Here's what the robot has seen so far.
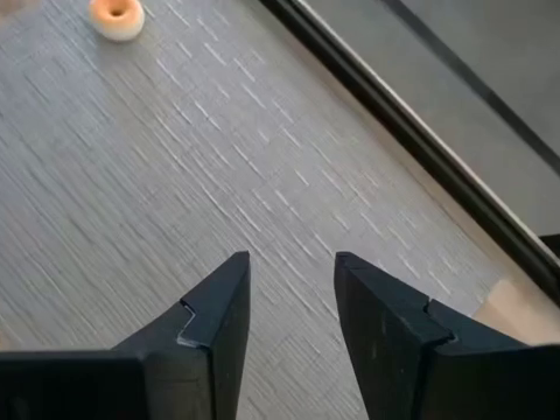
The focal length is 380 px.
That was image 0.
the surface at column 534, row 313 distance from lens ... 15.5 inches.
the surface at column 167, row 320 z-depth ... 2.6 inches.
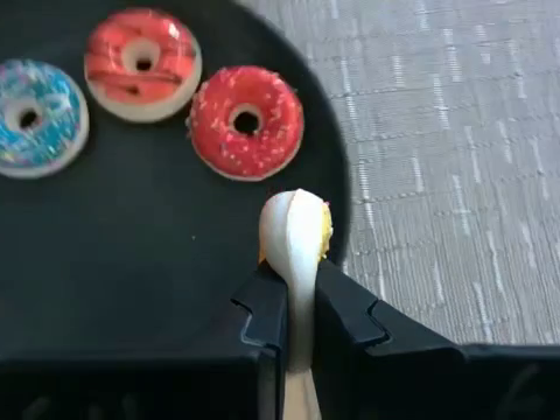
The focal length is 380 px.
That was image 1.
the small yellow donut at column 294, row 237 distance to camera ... 3.7 inches.
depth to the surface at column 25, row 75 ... 6.1 inches.
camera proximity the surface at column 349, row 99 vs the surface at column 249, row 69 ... The surface at column 249, row 69.
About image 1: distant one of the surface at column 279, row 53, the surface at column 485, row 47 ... The surface at column 485, row 47.
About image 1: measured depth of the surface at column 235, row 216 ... 6.8 inches.
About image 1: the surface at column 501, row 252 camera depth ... 7.8 inches.
